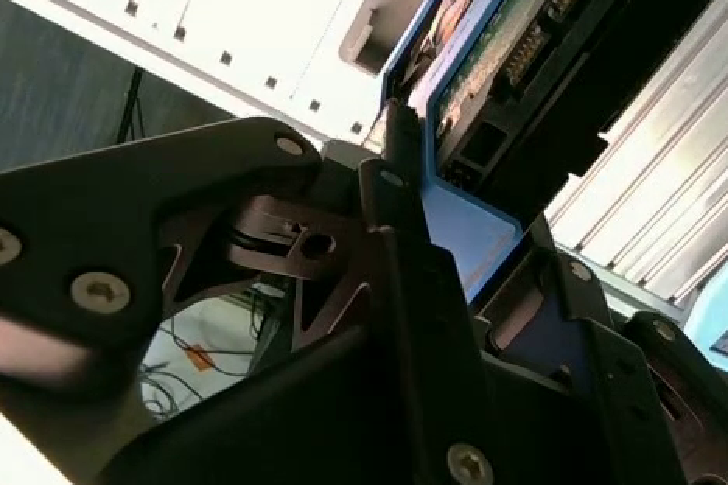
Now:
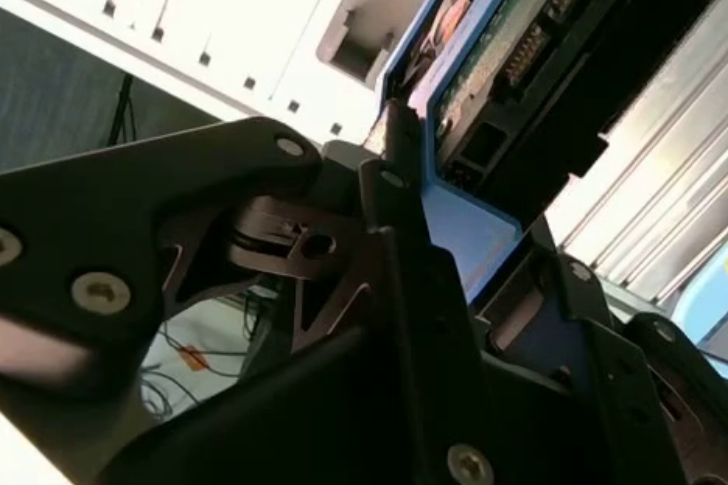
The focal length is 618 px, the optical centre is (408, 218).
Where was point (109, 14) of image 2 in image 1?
[131, 13]
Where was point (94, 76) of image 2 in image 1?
[102, 75]
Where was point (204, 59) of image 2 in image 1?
[225, 59]
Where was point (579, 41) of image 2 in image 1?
moved
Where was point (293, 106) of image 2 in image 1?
[314, 105]
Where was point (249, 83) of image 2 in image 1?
[270, 82]
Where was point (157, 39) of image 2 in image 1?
[179, 38]
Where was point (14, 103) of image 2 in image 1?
[21, 102]
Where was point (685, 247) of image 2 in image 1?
[703, 246]
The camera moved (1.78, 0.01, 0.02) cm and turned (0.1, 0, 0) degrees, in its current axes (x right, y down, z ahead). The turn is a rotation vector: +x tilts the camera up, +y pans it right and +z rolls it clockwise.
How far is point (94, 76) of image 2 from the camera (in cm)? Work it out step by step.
Match in image 1: (102, 75)
Lens distortion: small
Corrected for the turn = (102, 75) rotated by (-0.1, 0, 0) degrees = (102, 76)
Shift in x = 102 - 94 = 8 px, too small to triangulate
Depth ~ 135.5 cm
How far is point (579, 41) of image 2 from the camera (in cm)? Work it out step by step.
Match in image 1: it moved, so can't triangulate
Depth ~ 11.7 cm
